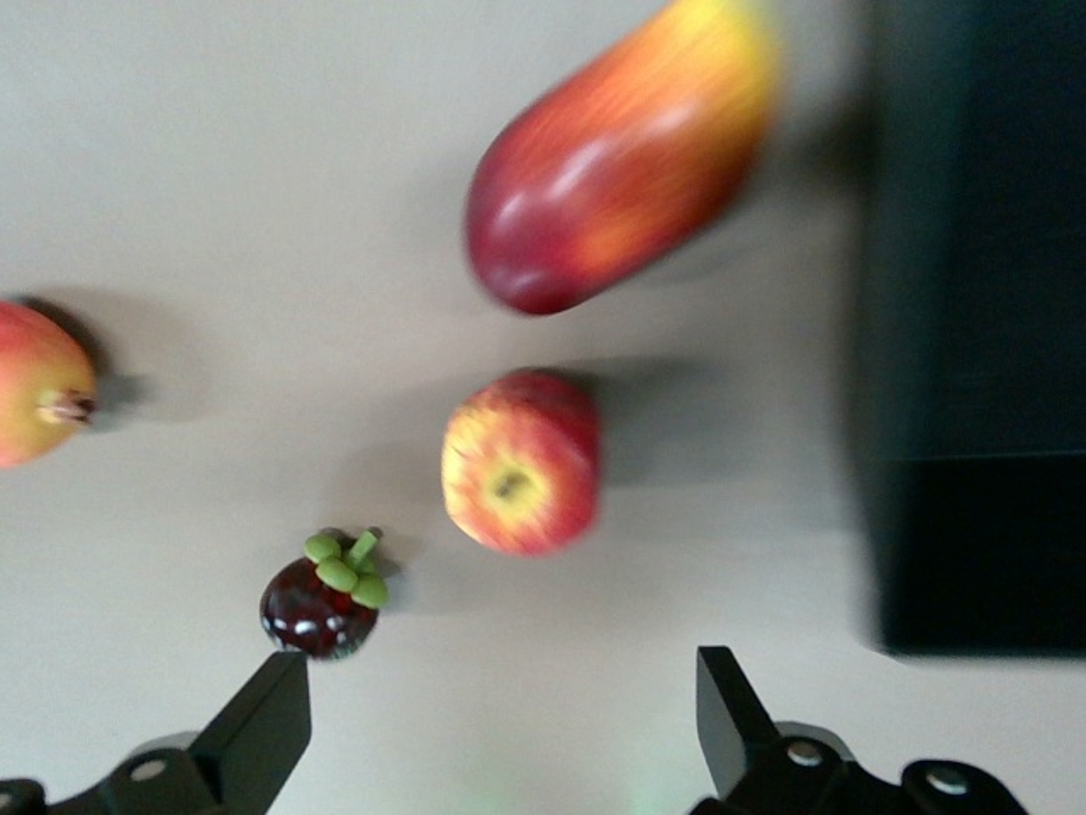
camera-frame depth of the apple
25.3 cm from the camera.
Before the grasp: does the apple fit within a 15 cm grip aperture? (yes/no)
Yes.
